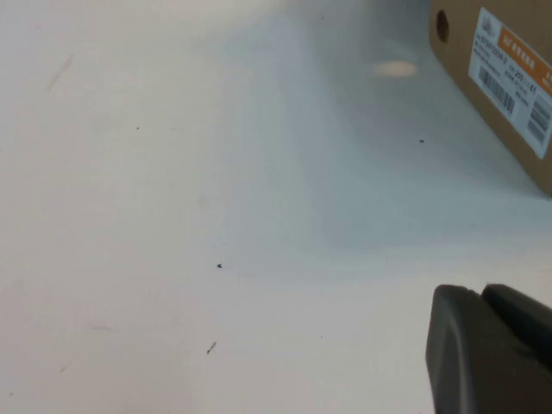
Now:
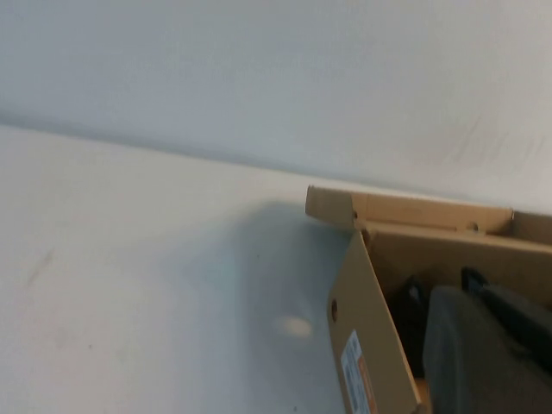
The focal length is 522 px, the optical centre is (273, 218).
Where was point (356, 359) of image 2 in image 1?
[495, 41]
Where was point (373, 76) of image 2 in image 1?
out of view
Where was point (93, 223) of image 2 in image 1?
[115, 31]
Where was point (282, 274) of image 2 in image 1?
[360, 30]
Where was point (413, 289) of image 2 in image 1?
out of view
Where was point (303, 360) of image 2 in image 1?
[414, 94]
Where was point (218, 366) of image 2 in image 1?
[304, 118]
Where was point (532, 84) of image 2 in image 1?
out of view
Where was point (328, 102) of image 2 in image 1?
out of view
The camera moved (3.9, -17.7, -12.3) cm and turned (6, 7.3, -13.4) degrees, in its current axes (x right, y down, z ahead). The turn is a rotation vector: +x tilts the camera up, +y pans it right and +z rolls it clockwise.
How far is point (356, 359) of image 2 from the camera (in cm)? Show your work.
In image 1: (495, 41)
Lens distortion: small
Without the rotation = (495, 41) rotated by (-6, -7.3, 13.4) degrees = (442, 151)
Shift in y = 151 - 359 = -208 px
Pixels from centre = 151 - 218 = -67 px
Depth = (focal length * move down - pixels from centre * move ahead) / shift = (522 * (-17.7) - (-67) * (-12.3)) / (-208) = (-9239.4 - 824.1) / (-208) = -10063.5 / (-208) = 48.4 cm
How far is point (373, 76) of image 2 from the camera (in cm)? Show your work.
In image 1: out of view, so can't triangulate
Depth ~ 75.5 cm
